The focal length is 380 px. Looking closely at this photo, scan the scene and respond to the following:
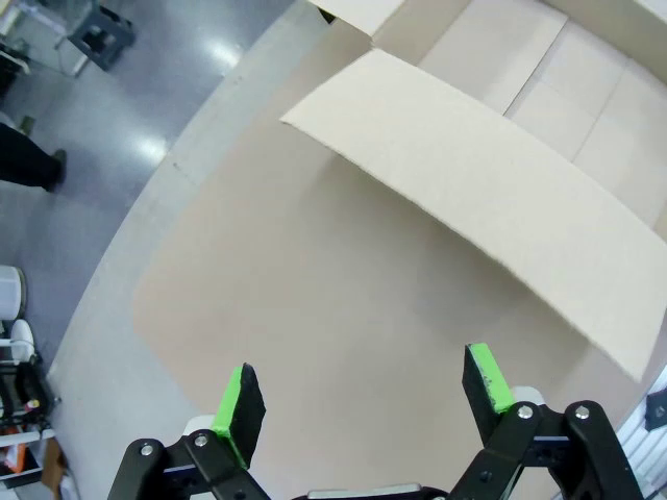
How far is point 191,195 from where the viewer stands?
5.244 feet

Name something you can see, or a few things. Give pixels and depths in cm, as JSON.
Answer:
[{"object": "grey floor", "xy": [222, 53], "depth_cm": 168.9}]

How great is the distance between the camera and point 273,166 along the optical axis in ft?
1.501

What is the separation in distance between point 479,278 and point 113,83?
2.499 metres

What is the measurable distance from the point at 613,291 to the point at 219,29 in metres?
2.120

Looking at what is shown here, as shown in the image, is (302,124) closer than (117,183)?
Yes

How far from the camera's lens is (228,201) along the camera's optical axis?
472 millimetres

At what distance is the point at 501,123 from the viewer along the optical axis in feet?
0.925

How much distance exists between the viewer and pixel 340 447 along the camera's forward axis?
0.390 m

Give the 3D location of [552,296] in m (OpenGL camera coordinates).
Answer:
(0.140, -0.027, -0.208)

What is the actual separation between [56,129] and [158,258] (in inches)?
101.89

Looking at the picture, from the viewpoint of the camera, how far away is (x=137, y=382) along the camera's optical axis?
157.5 cm

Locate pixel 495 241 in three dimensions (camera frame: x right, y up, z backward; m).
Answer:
(0.106, 0.008, -0.227)

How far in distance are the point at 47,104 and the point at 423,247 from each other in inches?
130.30

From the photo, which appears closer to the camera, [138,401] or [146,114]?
[138,401]

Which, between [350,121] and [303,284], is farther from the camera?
[303,284]

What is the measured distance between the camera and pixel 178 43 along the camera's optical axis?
1820 mm

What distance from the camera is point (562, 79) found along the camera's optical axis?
1.167 feet
